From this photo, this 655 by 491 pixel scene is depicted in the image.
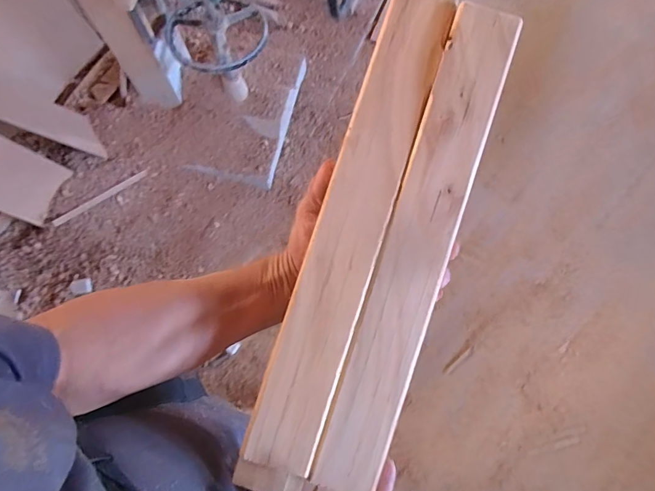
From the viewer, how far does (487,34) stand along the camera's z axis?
34.5 centimetres

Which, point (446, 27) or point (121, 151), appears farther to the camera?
point (121, 151)

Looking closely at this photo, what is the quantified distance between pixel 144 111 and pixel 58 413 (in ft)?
5.143

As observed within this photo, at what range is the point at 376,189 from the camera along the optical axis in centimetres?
34.5

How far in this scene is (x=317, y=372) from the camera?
0.330 metres

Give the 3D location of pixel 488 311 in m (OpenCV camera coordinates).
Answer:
(0.574, 0.235, 1.421)

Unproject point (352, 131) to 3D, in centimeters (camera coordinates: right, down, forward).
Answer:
(2.2, -9.8, 35.0)

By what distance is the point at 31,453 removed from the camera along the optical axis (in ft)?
0.771

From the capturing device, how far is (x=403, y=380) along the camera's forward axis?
0.335m

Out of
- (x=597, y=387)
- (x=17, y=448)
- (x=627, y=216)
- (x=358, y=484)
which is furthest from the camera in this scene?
(x=627, y=216)

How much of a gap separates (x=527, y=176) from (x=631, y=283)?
0.539 meters

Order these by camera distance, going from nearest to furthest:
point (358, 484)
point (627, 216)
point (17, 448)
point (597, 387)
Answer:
point (17, 448)
point (358, 484)
point (597, 387)
point (627, 216)

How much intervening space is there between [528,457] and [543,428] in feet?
0.335

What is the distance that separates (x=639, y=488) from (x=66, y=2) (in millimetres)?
2593

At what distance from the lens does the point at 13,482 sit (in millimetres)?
216

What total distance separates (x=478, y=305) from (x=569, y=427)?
0.468 metres

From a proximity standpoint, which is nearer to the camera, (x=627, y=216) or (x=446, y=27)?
(x=446, y=27)

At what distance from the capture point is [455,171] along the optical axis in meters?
0.343

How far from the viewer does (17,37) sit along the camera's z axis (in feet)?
5.163

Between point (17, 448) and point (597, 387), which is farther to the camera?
point (597, 387)

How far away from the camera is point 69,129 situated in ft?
5.125

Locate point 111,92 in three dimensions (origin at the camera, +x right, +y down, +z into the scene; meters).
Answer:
(-0.905, -0.646, 1.765)

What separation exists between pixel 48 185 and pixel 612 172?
2.095 meters
